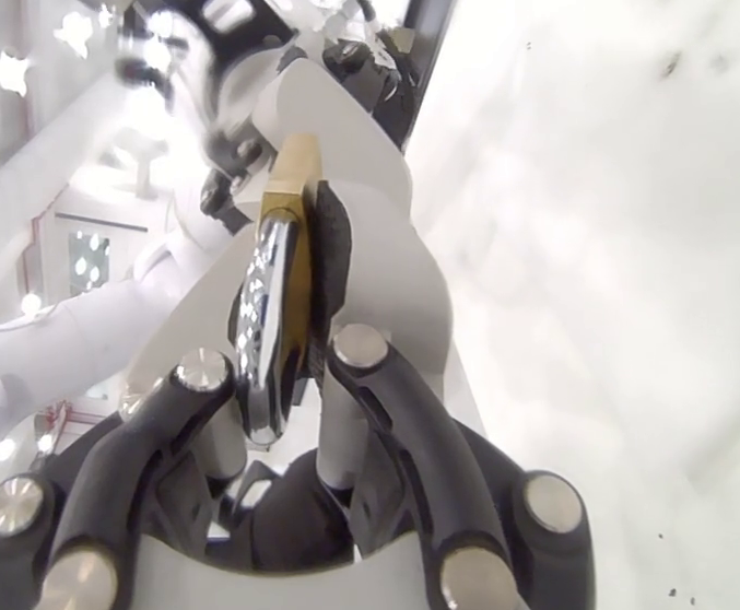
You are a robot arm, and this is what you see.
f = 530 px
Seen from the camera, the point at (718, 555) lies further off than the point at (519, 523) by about 0.100 m.
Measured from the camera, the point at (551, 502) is 0.080 m away.
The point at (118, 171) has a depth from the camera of 5.012 m.
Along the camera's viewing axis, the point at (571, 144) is 0.273 m out.
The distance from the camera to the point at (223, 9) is 0.227 m.
